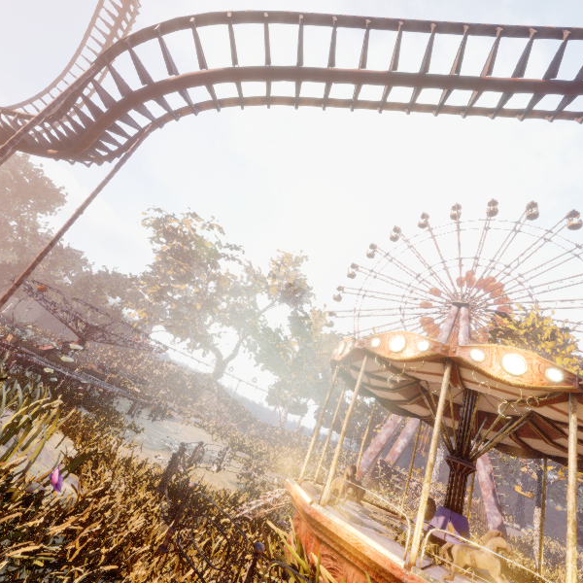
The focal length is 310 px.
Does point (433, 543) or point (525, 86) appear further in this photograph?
point (525, 86)

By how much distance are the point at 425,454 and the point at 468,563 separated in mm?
39672

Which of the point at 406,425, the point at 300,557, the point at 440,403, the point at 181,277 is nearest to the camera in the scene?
the point at 440,403

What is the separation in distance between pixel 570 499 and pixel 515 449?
279 inches

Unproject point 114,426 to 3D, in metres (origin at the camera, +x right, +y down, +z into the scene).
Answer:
(-6.52, 4.95, 11.49)

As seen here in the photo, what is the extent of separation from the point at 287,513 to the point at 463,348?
10.1 metres

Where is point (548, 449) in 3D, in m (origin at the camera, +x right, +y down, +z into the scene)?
(7.23, 4.44, 8.80)

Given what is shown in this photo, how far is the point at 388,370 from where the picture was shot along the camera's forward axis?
8.08 m

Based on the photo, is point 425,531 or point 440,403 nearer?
point 440,403

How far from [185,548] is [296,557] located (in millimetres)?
2393

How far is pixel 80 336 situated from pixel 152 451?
478 inches

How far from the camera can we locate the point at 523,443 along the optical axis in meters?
9.23

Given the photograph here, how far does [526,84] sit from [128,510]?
46.4 ft

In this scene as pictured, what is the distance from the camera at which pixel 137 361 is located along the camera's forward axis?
52.0 metres

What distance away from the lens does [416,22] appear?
28.0 feet

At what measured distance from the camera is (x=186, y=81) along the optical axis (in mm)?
8508

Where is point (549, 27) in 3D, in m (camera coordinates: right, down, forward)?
(7.10, -7.26, 8.47)

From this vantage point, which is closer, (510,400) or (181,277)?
(510,400)

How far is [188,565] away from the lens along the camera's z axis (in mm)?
5596

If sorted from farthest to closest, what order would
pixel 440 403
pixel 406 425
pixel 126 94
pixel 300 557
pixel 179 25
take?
pixel 406 425 > pixel 126 94 > pixel 179 25 > pixel 300 557 > pixel 440 403

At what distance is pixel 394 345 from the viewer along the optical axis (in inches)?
263

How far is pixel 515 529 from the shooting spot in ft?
181

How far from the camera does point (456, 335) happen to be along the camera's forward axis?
145ft
